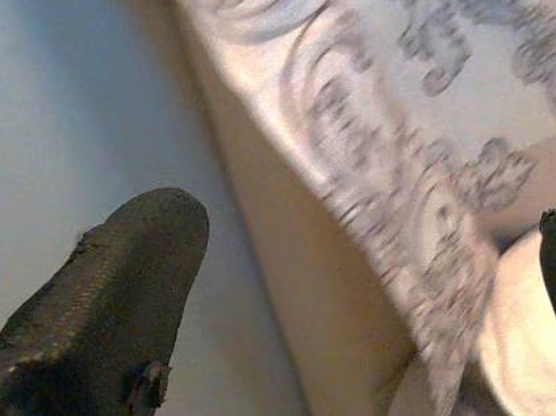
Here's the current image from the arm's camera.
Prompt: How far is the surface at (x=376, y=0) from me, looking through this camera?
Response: ~34.1 cm

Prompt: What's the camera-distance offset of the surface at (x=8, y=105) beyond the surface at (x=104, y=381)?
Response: ~29.6 cm

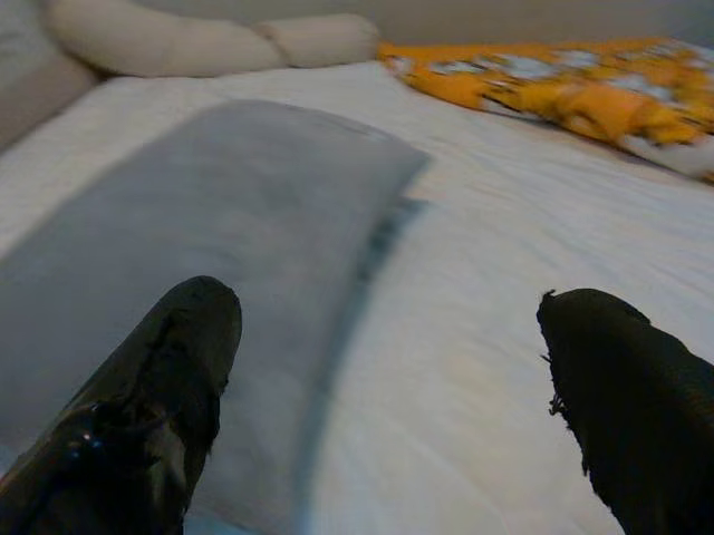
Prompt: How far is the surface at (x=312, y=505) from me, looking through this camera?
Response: ~28.4 cm

